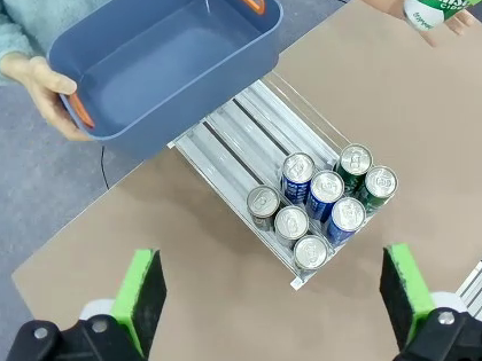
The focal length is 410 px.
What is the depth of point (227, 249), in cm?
71.3
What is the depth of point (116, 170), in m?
1.661
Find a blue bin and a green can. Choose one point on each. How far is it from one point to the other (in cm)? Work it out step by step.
Blue bin: pixel (165, 53), depth ≈ 63.6 cm
Green can: pixel (355, 163), depth ≈ 63.3 cm
Difference in the image plane ≈ 34.5 cm
Depth difference = 63.6 − 63.3 = 0.3 cm
Straight-line distance = √(difference in the image plane² + depth difference²) = √(34.5² + 0.3²) = 34.5 cm
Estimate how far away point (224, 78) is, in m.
0.544
